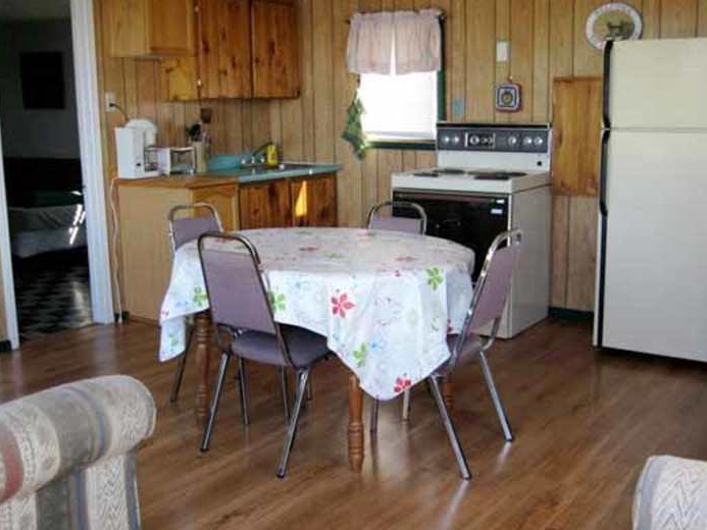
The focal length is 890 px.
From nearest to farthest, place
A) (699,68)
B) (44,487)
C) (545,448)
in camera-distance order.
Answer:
(44,487), (545,448), (699,68)

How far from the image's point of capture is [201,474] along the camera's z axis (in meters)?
3.30

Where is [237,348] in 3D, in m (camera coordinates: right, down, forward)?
(-0.44, 0.31, 3.35)

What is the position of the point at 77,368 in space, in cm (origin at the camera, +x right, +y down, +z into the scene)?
(-141, 53, 457)

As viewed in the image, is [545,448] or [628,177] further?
[628,177]

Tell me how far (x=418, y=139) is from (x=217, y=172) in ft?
4.39

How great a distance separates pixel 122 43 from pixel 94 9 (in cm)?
26

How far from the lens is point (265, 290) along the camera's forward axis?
3129mm

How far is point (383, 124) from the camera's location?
608cm

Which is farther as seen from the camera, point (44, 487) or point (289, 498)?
point (289, 498)

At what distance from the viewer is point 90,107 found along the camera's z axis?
17.2ft

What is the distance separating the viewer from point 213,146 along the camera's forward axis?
19.9 ft

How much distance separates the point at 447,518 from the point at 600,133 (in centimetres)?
291

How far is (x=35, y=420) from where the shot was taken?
1.92 m

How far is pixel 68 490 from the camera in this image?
2103mm

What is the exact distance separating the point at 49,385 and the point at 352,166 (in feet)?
8.86

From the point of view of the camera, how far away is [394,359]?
3108 millimetres

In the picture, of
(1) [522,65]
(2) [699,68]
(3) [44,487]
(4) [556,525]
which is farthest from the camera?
(1) [522,65]

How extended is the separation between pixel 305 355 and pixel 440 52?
2.98 m

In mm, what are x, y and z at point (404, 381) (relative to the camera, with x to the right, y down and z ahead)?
(179, 409, 3113)

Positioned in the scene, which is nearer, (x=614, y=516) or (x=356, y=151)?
(x=614, y=516)

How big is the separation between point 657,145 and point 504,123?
4.04ft

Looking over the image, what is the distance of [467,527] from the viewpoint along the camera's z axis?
9.42ft
